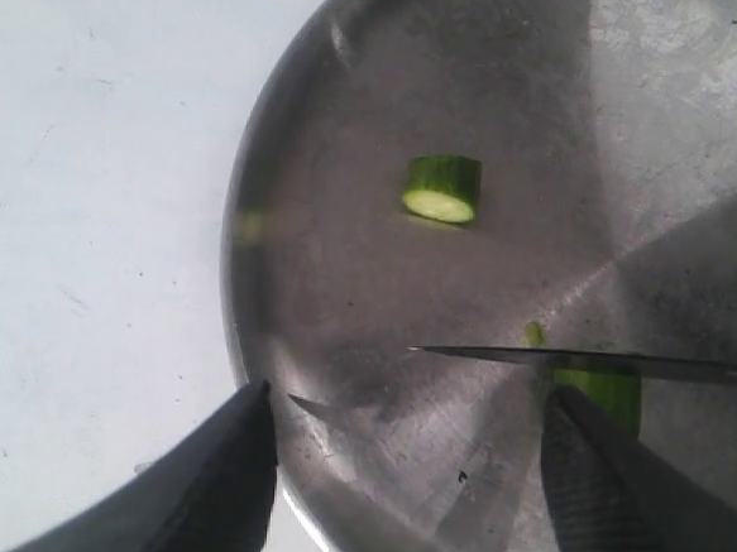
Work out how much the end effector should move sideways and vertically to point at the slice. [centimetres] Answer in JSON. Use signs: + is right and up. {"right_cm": 1, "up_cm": 3}
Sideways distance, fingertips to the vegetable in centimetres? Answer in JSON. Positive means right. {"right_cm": 6}
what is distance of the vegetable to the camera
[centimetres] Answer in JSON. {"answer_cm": 17}
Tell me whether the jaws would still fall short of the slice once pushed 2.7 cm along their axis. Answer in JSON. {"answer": true}
